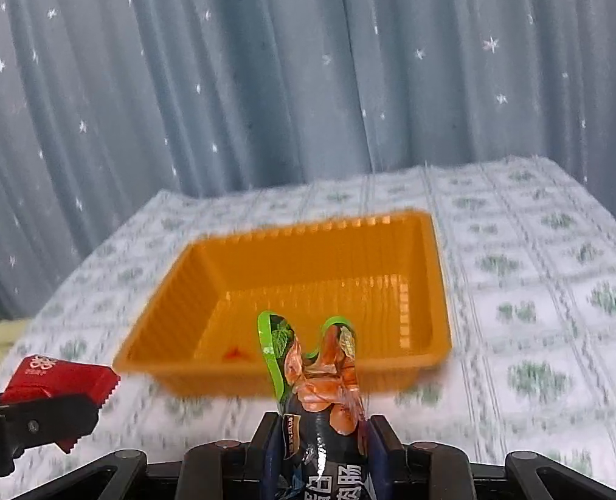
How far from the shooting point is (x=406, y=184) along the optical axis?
0.730 m

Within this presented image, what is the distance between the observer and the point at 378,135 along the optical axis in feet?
2.670

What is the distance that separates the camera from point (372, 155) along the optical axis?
2.720ft

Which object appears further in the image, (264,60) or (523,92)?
(264,60)

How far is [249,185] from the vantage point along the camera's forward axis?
0.936 m

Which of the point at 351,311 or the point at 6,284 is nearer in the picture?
the point at 351,311

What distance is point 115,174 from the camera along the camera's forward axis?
3.055 feet

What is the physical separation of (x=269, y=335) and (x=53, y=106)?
3.156 feet

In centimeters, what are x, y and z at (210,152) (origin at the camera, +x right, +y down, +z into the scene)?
(-19.7, -20.1, 89.4)

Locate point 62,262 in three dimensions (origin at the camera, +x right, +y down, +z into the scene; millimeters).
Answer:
(-623, 12, 1041)

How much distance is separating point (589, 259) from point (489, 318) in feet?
0.510

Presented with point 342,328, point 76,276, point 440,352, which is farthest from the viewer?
point 76,276

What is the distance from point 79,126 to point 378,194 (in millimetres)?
655

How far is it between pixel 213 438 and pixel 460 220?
0.413 metres

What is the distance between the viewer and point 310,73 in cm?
76.2

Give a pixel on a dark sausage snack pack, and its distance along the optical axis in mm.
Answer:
(323, 432), 121 mm

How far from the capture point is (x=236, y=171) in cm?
92.0

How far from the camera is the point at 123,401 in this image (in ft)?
1.317
